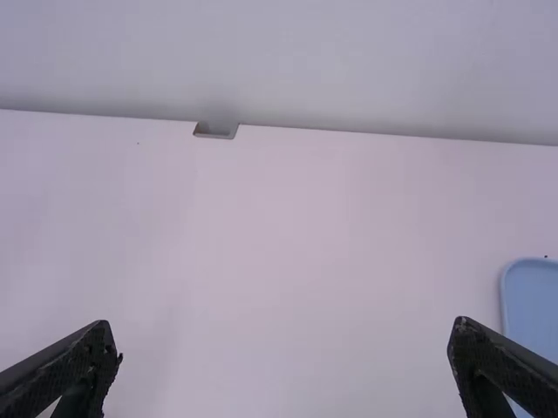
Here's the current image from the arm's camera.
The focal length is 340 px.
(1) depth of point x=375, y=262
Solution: Maybe 367mm.
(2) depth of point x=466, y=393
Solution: Maybe 86mm.
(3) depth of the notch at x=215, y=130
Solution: Maybe 520mm.
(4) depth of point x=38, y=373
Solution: Maybe 67mm.
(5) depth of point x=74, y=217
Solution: Maybe 439mm.
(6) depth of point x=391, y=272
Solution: Maybe 360mm.
